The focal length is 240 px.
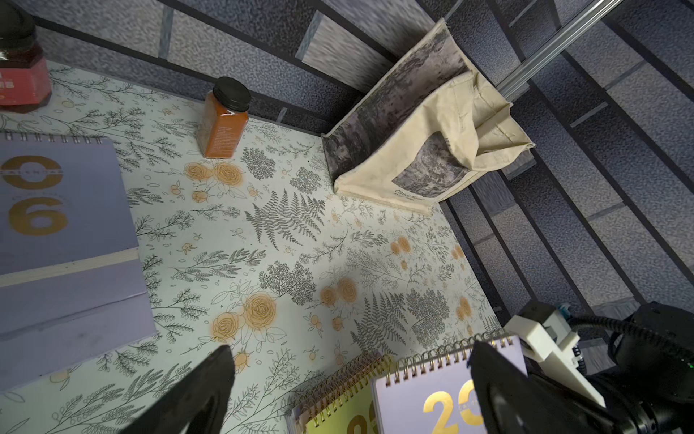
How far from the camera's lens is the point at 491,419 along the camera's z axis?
81mm

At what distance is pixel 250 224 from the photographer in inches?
13.88

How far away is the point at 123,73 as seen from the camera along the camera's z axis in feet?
1.160

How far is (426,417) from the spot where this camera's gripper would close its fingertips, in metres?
0.176

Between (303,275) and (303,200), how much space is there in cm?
13.4

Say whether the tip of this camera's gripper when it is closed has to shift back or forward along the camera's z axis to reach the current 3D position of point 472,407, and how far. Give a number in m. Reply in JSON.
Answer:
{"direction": "forward", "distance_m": 0.128}

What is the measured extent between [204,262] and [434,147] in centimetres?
44.0

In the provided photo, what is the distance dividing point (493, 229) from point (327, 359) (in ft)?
2.105

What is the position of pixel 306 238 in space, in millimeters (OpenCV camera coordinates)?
(-73, 36, 405)

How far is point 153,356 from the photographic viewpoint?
0.228m

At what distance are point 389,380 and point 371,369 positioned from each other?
141 millimetres

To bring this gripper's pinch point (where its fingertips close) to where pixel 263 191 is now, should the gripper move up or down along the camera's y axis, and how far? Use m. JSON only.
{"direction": "up", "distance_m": 0.087}

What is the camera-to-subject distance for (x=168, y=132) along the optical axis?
343 mm

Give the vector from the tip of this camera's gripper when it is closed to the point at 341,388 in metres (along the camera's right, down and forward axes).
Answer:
(-0.011, 0.145, 0.199)

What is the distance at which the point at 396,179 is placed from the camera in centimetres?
51.3

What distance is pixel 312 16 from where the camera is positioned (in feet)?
1.292

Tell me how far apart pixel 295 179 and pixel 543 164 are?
0.659m

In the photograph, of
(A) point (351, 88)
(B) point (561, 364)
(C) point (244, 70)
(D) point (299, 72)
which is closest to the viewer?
(B) point (561, 364)

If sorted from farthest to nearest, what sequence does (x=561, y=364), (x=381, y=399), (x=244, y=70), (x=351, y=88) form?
(x=351, y=88), (x=244, y=70), (x=561, y=364), (x=381, y=399)

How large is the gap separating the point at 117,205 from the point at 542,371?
464 mm

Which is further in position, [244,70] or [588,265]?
[588,265]

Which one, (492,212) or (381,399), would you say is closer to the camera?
(381,399)

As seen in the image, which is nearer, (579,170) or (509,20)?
(509,20)

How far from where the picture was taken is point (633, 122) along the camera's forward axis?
1.764 ft

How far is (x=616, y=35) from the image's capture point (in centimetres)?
55.6

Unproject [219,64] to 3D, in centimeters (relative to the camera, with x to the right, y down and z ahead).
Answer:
(-21.2, -23.0, 39.6)

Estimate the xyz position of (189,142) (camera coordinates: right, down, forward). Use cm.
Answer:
(-23.6, -10.0, 35.5)
